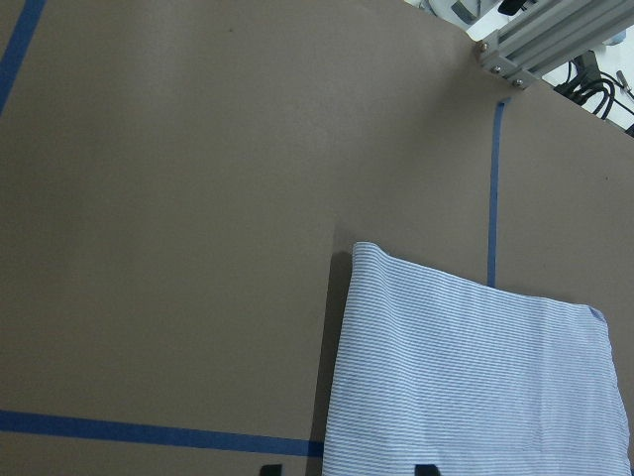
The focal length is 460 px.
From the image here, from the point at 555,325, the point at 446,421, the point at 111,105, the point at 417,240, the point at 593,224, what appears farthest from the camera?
the point at 593,224

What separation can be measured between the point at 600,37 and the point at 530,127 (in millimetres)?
108

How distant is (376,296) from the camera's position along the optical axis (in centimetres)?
34.8

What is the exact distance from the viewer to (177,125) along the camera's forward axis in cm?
31.2

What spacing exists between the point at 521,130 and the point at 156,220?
0.387 meters

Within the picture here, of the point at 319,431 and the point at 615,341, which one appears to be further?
the point at 615,341

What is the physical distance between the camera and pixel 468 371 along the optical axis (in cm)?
37.8

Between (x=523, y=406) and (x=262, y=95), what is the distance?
339 mm

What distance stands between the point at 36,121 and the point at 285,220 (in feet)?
0.546

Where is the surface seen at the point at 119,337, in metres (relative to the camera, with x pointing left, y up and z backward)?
(0.115, -0.056, -0.268)

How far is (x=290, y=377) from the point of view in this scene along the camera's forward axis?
31.2cm

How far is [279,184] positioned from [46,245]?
155 millimetres

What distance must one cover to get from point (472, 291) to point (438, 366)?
79 mm

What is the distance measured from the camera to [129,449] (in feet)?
0.851

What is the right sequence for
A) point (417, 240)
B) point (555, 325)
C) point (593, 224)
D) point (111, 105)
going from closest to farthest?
point (111, 105) → point (417, 240) → point (555, 325) → point (593, 224)

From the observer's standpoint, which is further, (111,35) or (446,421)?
(446,421)

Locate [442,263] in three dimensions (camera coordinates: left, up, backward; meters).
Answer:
(-0.108, -0.019, -0.398)

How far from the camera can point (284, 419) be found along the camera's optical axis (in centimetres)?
30.5

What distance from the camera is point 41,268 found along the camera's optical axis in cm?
25.7

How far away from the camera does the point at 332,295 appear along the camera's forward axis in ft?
1.121

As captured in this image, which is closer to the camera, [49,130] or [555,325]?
[49,130]

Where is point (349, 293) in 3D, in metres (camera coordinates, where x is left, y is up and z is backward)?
(-0.023, -0.039, -0.340)

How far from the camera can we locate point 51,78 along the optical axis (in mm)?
280
